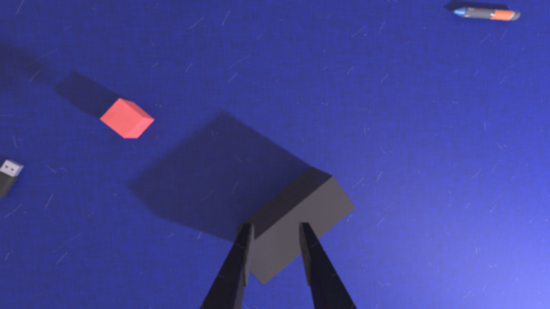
| the pen at <486, 14> vs the plug at <9, 176> farther | The pen. |
| spatial distance the plug at <9, 176> to the block at <284, 215> | 26.8 cm. |
| camera range to the block at <284, 215> | 19.6 cm. |
| farther of the spot at <412, 280> and the spot at <151, 21> | The spot at <412, 280>. |
| Euclidean distance the spot at <241, 207> to the pen at <486, 14> | 40.2 cm. |
| the spot at <241, 207> distance to camera | 25.0 cm. |
| the spot at <113, 167> camera depth | 22.3 cm. |
